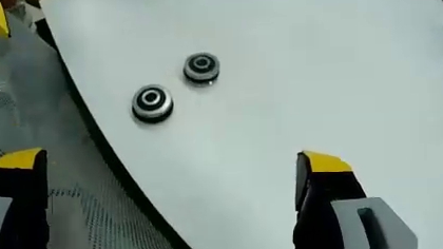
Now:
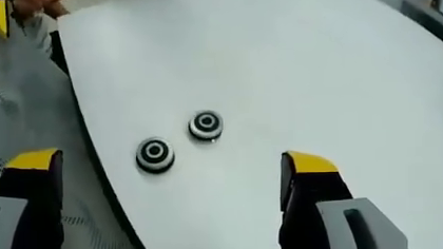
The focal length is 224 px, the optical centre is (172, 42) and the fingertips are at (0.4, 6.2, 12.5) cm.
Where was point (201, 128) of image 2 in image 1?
[197, 70]
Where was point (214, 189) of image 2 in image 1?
[219, 133]
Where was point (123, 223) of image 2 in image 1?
[123, 176]
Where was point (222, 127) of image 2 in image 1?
[218, 68]
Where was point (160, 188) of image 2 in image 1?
[160, 138]
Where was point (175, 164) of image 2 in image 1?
[173, 111]
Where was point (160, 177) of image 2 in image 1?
[159, 126]
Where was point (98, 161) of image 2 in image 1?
[92, 120]
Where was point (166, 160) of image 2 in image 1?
[163, 107]
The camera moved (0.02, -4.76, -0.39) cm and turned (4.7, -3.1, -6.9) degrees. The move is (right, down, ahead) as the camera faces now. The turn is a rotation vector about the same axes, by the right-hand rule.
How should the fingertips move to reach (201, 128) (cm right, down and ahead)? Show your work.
In image 1: (197, 70)
Lens distortion: too large to triangulate
Depth ≈ 25.6 cm
Right of the camera ≈ 3.6 cm
Down from the camera ≈ 10.4 cm
From the fingertips = (right, down, depth) - fingertips = (3.6, 10.4, 25.6) - (0.4, 6.2, 12.5) = (3.2, 4.2, 13.1) cm
If I closed now, would that point be between the fingertips? no
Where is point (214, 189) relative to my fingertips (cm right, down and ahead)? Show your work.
In image 1: (219, 133)
Lens distortion: too large to triangulate
Depth ≈ 20.4 cm
Right of the camera ≈ 4.6 cm
Down from the camera ≈ 16.1 cm
From the fingertips = (right, down, depth) - fingertips = (4.6, 16.1, 20.4) - (0.4, 6.2, 12.5) = (4.2, 9.9, 7.9) cm
If I closed now, would that point be between the fingertips? no
